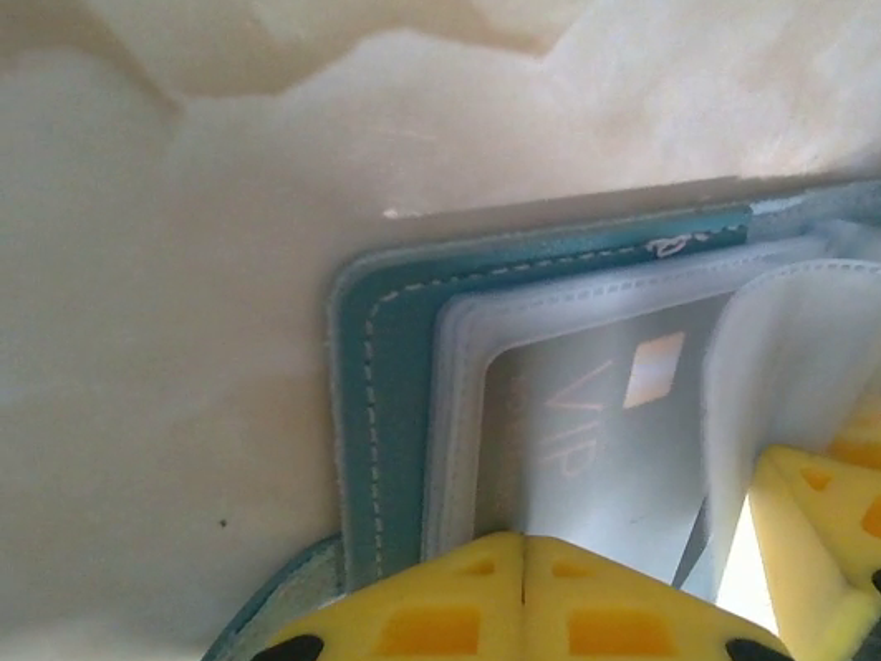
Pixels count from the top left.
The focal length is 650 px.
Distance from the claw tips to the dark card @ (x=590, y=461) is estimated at 0.018 meters.
